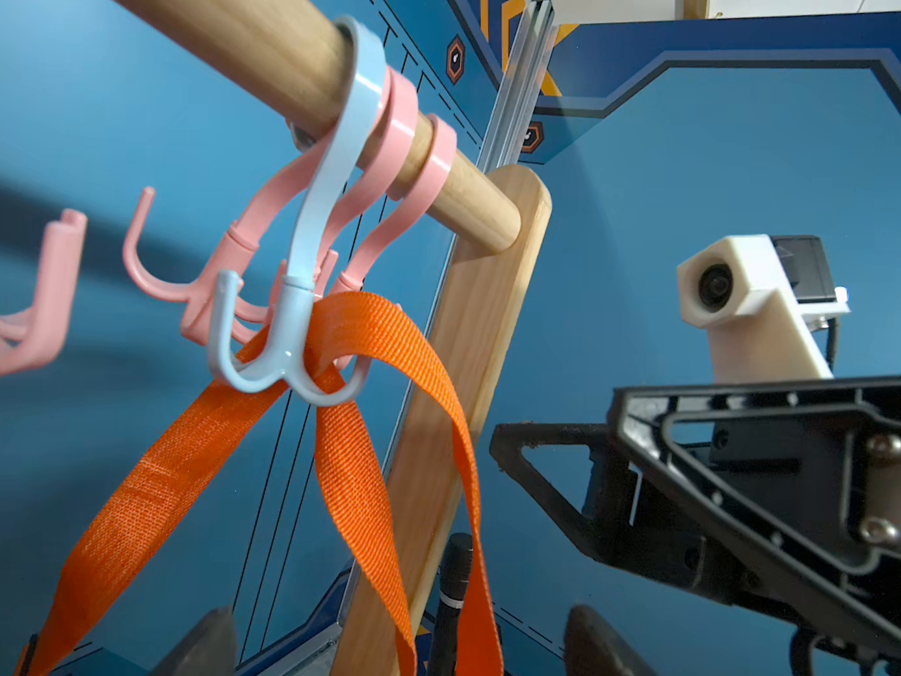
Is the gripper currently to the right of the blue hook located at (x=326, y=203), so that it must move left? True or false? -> True
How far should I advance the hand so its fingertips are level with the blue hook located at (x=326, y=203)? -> 69 millimetres more.
